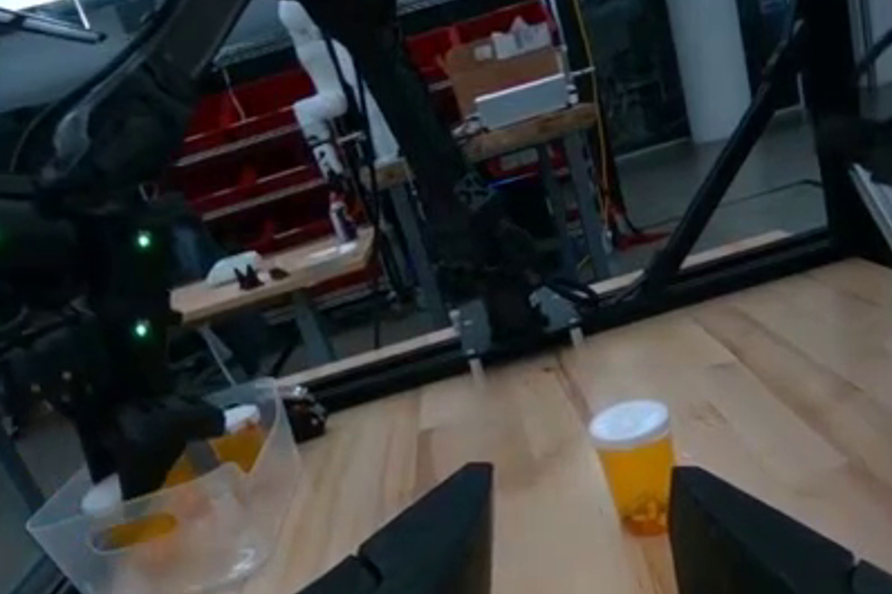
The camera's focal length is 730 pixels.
What lateral correction lines the TCP up with the white cap at (630,424)?
right: 4.4cm
Estimate how much forward motion is left before the fingertips draw level with the white cap at (630,424).
~27.1cm
